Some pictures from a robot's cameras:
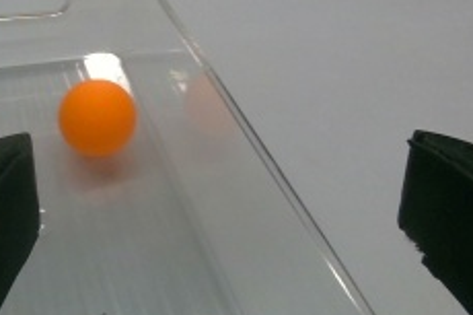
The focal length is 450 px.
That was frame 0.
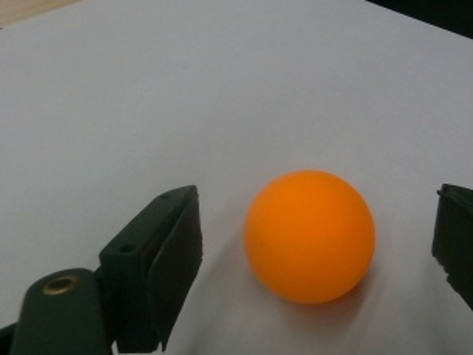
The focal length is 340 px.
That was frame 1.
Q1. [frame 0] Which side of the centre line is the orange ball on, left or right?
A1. left

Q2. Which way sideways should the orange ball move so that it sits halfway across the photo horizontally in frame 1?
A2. left

